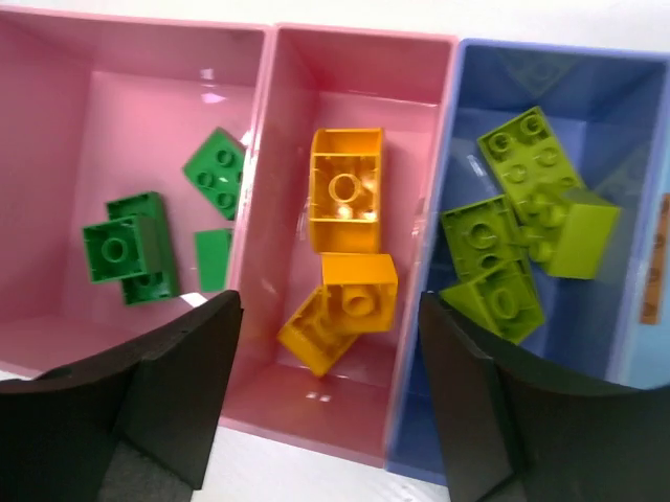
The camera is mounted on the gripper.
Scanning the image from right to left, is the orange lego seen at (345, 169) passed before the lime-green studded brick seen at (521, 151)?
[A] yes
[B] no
[B] no
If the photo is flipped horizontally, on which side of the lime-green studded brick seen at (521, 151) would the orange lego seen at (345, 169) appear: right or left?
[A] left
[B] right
[B] right
